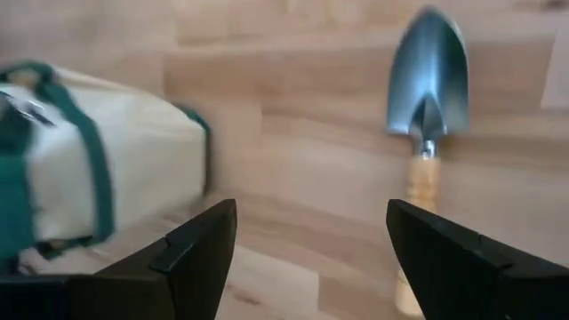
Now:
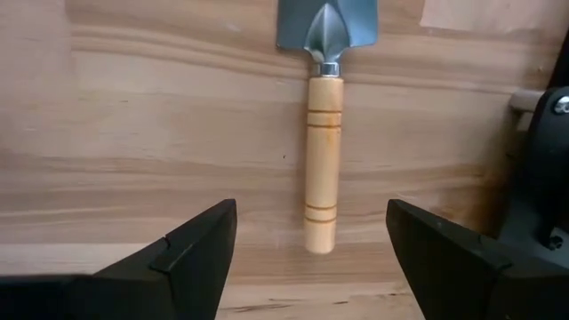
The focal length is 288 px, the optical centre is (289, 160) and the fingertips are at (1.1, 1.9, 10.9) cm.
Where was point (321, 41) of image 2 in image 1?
[421, 127]
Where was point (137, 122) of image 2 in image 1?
[289, 178]
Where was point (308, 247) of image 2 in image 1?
[396, 304]
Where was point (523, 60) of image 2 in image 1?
out of view
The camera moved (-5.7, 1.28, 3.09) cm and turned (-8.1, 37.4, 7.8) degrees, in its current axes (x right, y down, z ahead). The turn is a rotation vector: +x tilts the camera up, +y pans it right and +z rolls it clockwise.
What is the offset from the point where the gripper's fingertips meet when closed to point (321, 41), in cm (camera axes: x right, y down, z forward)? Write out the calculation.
Same point in image 1: (421, 127)
Lens distortion: small
With the camera's turn undone = (421, 127) rotated by (8.1, -37.4, -7.8) degrees = (216, 83)
Parallax in x = 216 − 321 = -105 px
Pixels from centre = 216 − 289 = -73 px
Depth = (focal length × move right − pixels from centre × move ahead) / parallax = (288 × (-5.7) − (-73) × 3.09) / (-105) = (-1641.6 − (-225.57)) / (-105) = -1416.03 / (-105) = 13.5 cm
Right of the camera = (x − centre x) × depth / focal length = (321 − 289) × 13.5 / 288 = 1.5 cm
Down from the camera = (y − centre y) × depth / focal length = (41 − 160) × 13.5 / 288 = -5.6 cm
Offset = (right, down, depth) − fingertips = (1.5, -5.6, 13.5) − (1.1, 1.9, 10.9) = (0.4, -7.5, 2.6) cm
Is that point where the fingertips would close? no
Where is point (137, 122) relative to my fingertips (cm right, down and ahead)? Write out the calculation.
Same point in image 1: (289, 178)
Lens distortion: small
With the camera's turn undone = (289, 178) rotated by (8.1, -37.4, -7.8) degrees = (69, 150)
Parallax in x = 69 − 137 = -68 px
Pixels from centre = 69 − 289 = -220 px
Depth = (focal length × move right − pixels from centre × move ahead) / parallax = (288 × (-5.7) − (-220) × 3.09) / (-68) = (-1641.6 − (-679.8)) / (-68) = -961.8 / (-68) = 14.1 cm
Right of the camera = (x − centre x) × depth / focal length = (137 − 289) × 14.1 / 288 = -7.4 cm
Down from the camera = (y − centre y) × depth / focal length = (122 − 160) × 14.1 / 288 = -1.9 cm
Offset = (right, down, depth) − fingertips = (-7.4, -1.9, 14.1) − (1.1, 1.9, 10.9) = (-8.5, -3.8, 3.2) cm
Is that point where the fingertips would close? no
